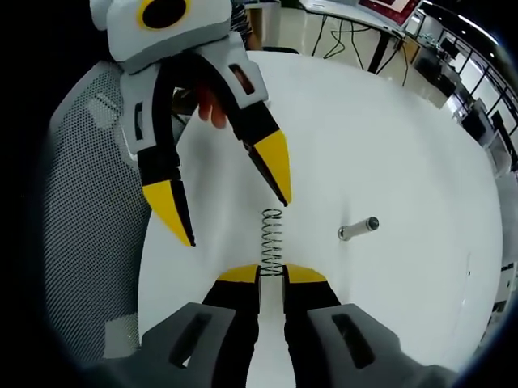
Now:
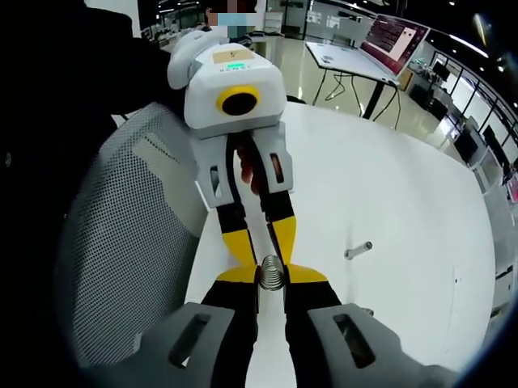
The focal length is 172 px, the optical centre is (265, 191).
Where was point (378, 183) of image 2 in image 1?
[385, 139]
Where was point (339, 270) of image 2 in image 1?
[330, 253]
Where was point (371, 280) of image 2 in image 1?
[374, 269]
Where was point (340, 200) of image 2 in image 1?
[334, 155]
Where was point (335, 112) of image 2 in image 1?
[332, 62]
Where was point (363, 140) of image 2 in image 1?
[365, 91]
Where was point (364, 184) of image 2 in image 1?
[367, 139]
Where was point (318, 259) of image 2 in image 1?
[300, 237]
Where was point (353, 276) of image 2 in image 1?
[350, 262]
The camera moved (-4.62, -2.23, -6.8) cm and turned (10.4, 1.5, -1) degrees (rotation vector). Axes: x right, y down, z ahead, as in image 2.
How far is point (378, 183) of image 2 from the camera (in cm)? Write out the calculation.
Match in image 1: (385, 139)
Lens distortion: too large to triangulate
Depth by eye ≈ 30.4 cm
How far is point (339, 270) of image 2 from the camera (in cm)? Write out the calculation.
Match in image 1: (330, 253)
Lens distortion: too large to triangulate
Depth by eye ≈ 21.6 cm
